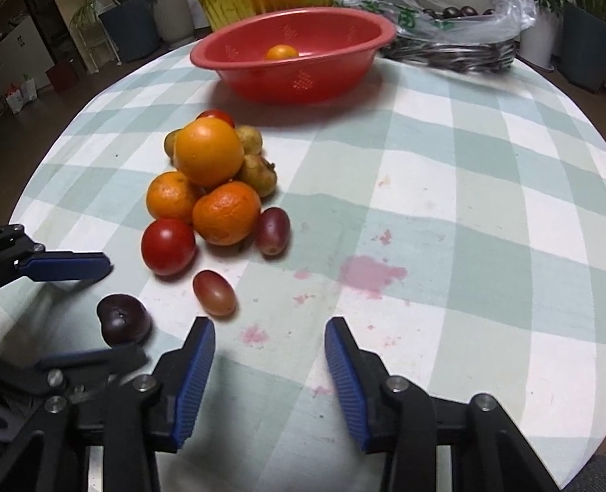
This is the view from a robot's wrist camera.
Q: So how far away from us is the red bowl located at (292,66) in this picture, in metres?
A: The camera sees the red bowl located at (292,66) at a depth of 0.189 m.
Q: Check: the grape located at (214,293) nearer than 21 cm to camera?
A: yes
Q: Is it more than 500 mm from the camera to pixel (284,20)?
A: no
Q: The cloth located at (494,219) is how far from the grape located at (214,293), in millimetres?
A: The straight-line distance between the grape located at (214,293) and the cloth located at (494,219) is 161 mm.
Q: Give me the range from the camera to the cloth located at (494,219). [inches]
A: Along the camera's viewing axis, the cloth located at (494,219) is 6.3 in out.
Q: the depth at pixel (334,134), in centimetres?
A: Looking through the camera, pixel (334,134) is about 21.8 cm away.
